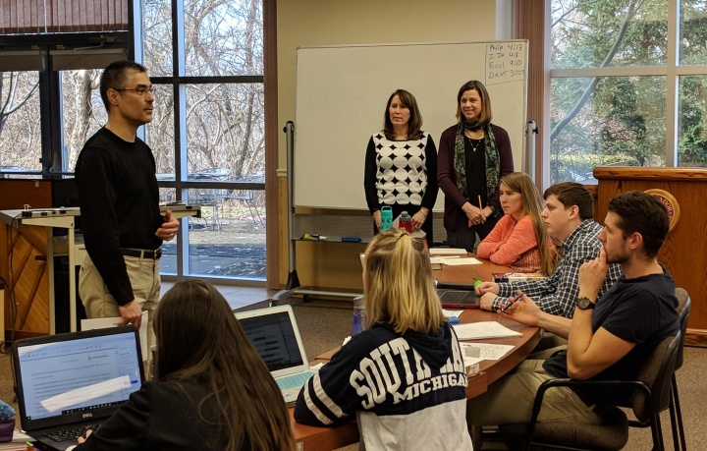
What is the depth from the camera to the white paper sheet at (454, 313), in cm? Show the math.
Edge pixels: (442, 310), (463, 311)
True span across the line of sight ≈ 8.3 cm
Apparent span = √((463 − 442)² + (311 − 310)²) = 21 px
Focal length ≈ 860 px
Depth = focal length × true span ÷ apparent span = 860 × 8.3 ÷ 21 = 339.9 cm
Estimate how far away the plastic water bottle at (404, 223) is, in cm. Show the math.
Edge pixels: (404, 210), (406, 231)
True span across the line of sight ≈ 12.4 cm
Apparent span = √((406 − 404)² + (231 − 210)²) = 21 px
Depth = focal length × true span ÷ apparent span = 860 × 12.4 ÷ 21 = 507.8 cm
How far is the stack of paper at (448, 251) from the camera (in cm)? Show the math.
Edge pixels: (429, 251), (467, 251)
True span across the line of sight ≈ 22.0 cm
Apparent span = 467 − 429 = 38 px
Depth = focal length × true span ÷ apparent span = 860 × 22.0 ÷ 38 = 497.9 cm
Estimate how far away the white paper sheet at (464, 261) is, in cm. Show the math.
Edge pixels: (440, 263), (482, 263)
True span across the line of sight ≈ 22.4 cm
Apparent span = 482 − 440 = 42 px
Depth = focal length × true span ÷ apparent span = 860 × 22.4 ÷ 42 = 458.7 cm
